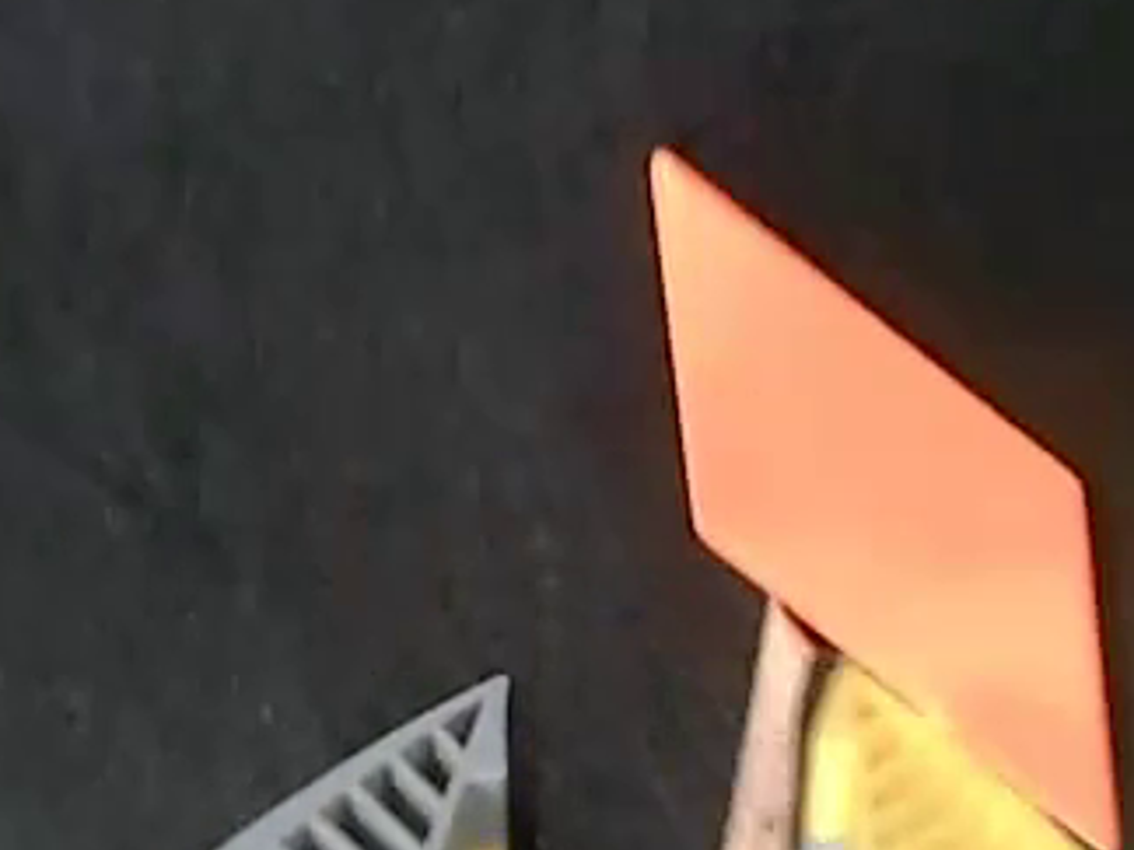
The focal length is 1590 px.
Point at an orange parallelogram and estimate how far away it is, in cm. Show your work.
Position in the image: (897, 501)
Opposite edges: (795, 614), (972, 393)
Size in pixels = sqrt((972 - 795)**2 + (614 - 393)**2) = 283 px
Real size ~ 2.5 cm
Distance from the camera = focal length * real size / size in pixels = 1590 * 2.5 / 283 = 14.0 cm
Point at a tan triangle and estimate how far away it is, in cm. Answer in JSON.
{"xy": [771, 844], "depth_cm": 14.7}
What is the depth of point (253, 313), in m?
0.152
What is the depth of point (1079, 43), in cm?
14.0
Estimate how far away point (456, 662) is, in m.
0.155
